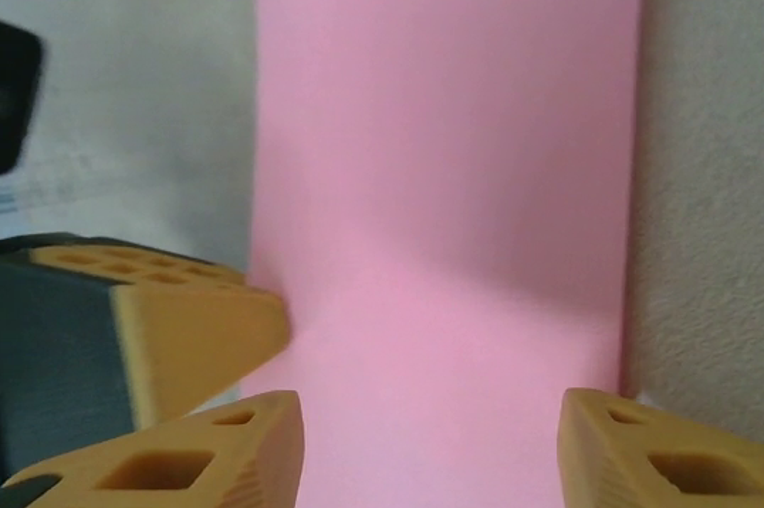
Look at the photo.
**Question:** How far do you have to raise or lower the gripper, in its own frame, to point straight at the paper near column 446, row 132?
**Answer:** 3.5 cm up

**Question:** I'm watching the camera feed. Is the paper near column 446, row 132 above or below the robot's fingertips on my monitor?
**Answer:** above

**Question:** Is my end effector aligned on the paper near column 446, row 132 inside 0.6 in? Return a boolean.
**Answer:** false

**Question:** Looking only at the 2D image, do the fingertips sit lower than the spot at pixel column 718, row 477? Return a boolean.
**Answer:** false

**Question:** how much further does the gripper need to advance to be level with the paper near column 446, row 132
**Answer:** 4.2 cm

